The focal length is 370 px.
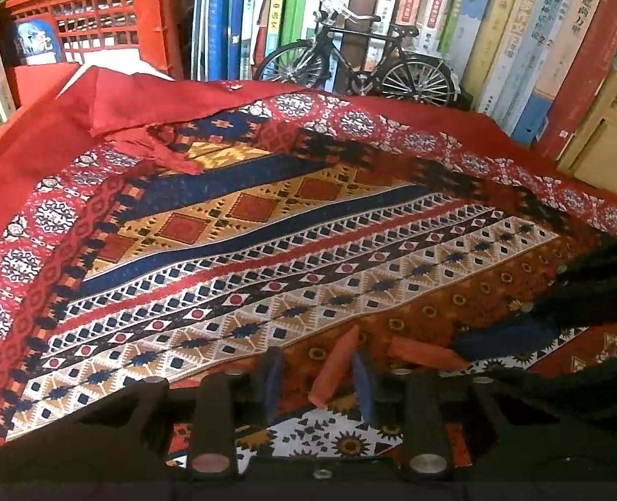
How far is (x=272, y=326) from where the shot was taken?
18.4cm

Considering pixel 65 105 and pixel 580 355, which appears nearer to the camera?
pixel 580 355

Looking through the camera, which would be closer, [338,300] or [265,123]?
[338,300]

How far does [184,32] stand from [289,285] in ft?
0.79

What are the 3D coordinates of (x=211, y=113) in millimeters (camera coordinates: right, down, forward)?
(-74, -105, 263)

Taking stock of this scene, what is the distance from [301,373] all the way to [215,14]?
0.28m

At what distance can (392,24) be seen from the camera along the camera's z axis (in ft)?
0.86

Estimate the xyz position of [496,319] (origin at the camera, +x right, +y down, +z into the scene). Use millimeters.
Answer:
(112, 40, 199)

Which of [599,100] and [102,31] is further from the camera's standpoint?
[102,31]

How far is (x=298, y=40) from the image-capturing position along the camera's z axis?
0.886ft

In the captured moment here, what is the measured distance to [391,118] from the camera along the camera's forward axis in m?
0.29

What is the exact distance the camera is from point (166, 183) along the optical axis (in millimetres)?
233

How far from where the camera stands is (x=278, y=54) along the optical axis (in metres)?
0.27

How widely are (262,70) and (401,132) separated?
0.12 meters

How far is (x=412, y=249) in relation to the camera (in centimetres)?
22.2

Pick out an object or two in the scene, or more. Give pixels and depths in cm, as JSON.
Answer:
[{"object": "model bicycle", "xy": [359, 60], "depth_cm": 28.5}, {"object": "red plastic crate", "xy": [96, 23], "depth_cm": 24.5}, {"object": "patterned red cloth", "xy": [225, 231], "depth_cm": 21.8}]

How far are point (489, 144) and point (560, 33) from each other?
13.0 centimetres

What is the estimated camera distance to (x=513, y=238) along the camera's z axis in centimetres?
23.8
